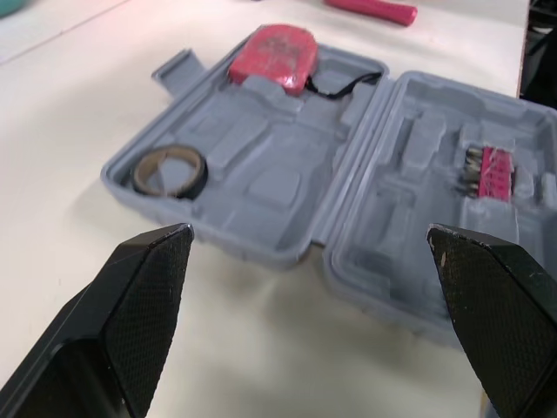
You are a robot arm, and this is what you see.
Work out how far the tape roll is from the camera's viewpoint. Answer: about 20.7 cm
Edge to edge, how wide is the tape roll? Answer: about 4.3 cm
